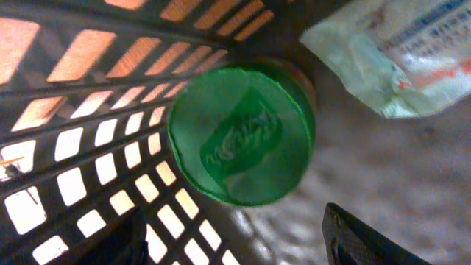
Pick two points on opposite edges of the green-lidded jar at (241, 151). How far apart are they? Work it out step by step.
Actual span ≈ 6.7 cm
Edge pixels: (241, 64), (241, 205)
Span in the image = 205 - 64 = 141 px
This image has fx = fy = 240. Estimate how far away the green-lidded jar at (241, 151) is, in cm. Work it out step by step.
Depth = focal length * actual span / span in the image = 240 * 6.7 / 141 = 11.4 cm
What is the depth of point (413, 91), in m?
0.133
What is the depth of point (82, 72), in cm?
8.9
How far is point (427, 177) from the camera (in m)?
0.162
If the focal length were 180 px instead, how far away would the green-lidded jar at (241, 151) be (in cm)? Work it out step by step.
Depth = focal length * actual span / span in the image = 180 * 6.7 / 141 = 8.6 cm
